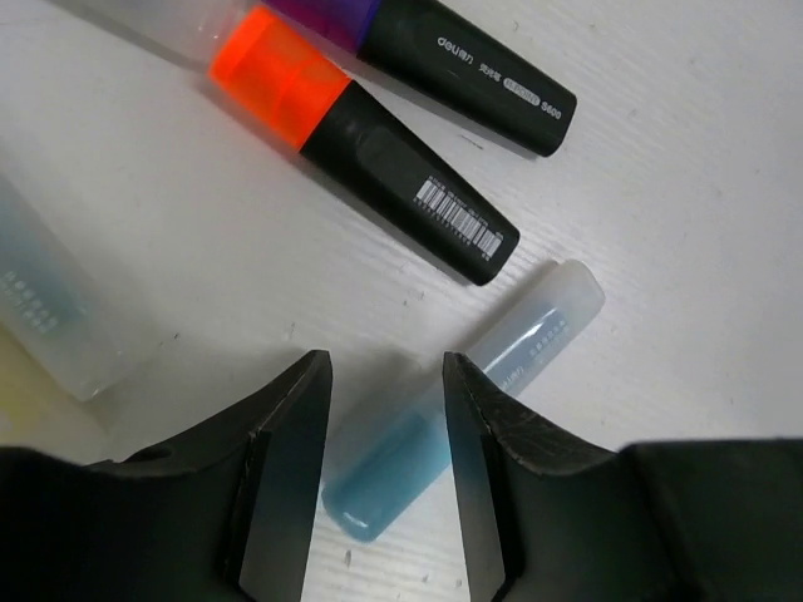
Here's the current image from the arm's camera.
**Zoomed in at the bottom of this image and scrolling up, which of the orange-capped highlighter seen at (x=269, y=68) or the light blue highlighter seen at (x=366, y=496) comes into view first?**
The light blue highlighter.

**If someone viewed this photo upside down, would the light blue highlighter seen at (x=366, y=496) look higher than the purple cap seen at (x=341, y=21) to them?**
Yes.

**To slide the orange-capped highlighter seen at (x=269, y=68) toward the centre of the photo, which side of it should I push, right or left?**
Left.

